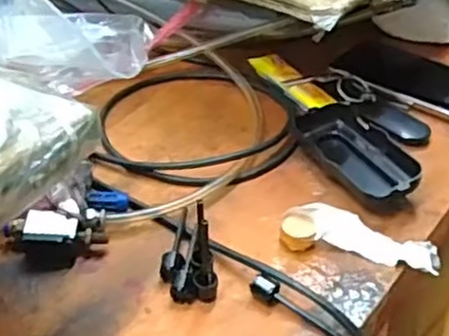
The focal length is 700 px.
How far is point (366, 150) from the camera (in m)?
0.535
